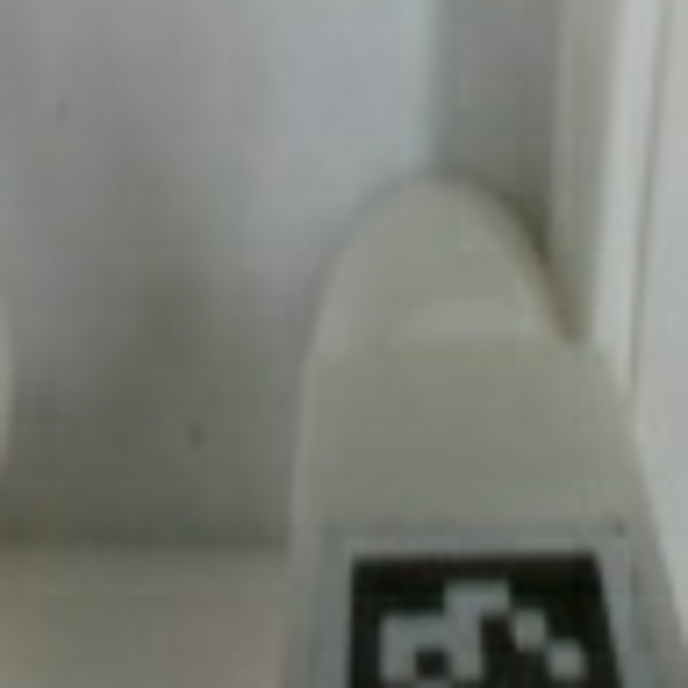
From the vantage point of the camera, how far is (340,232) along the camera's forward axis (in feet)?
0.466

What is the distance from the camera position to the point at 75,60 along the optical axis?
136 millimetres

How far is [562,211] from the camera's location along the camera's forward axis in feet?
0.443

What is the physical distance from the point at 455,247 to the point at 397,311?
0.035 feet

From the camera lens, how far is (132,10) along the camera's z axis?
13.5 centimetres

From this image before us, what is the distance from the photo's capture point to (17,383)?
0.145 metres

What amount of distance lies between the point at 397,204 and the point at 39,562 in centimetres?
5.2

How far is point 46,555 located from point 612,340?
7.4 cm

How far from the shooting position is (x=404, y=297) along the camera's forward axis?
12.5cm

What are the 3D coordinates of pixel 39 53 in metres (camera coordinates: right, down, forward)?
(-0.036, -0.019, 0.136)

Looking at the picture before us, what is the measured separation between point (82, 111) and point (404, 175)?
0.039m

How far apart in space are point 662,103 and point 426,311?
28 millimetres

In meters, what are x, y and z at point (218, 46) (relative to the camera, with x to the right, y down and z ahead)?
(-0.015, -0.020, 0.136)

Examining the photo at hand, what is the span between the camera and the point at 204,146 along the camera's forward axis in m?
0.139

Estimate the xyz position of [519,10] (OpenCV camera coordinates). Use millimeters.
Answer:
(21, -23, 136)

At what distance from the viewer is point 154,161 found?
13.9 cm

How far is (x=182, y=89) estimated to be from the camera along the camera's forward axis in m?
0.138
